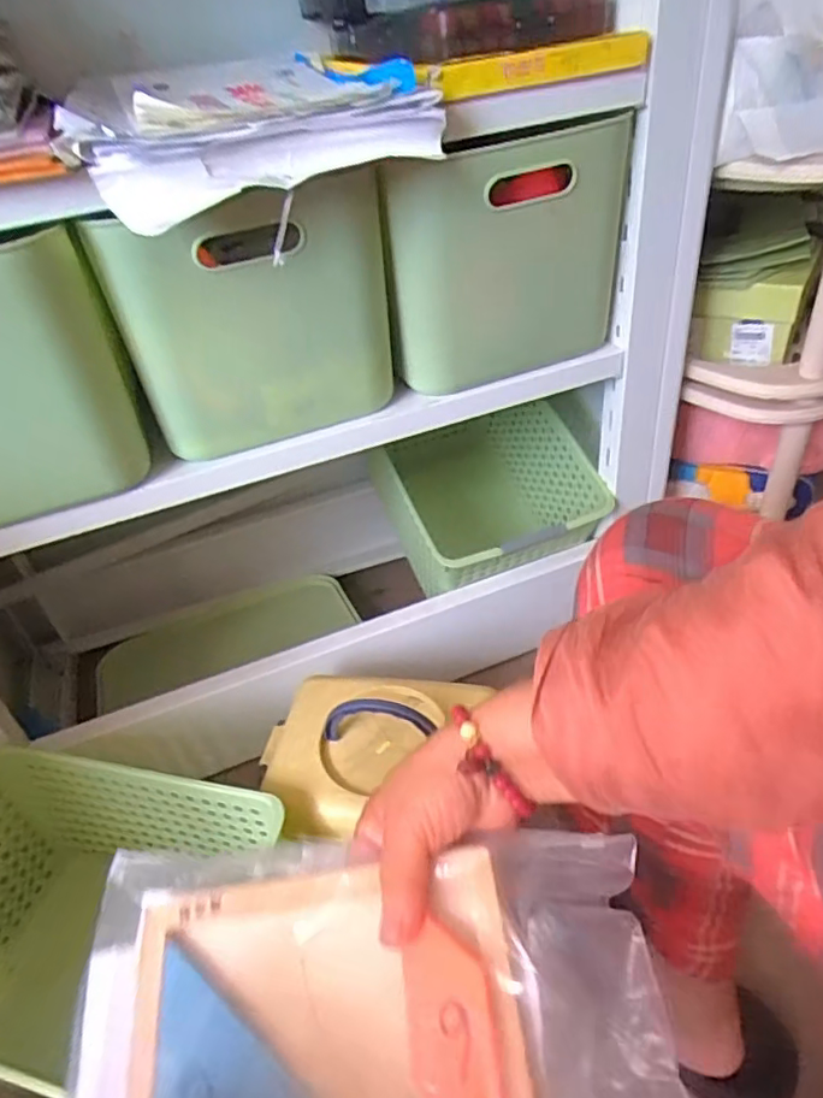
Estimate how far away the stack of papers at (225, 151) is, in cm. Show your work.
Opposite edges: (64, 162), (413, 66)
Real size ≈ 28.8 cm
Size in the image = sqrt((413 - 64)^2 + (162 - 66)^2) = 362 px
Focal length ≈ 690 px
Distance = focal length * real size / size in the image = 690 * 28.8 / 362 = 54.9 cm
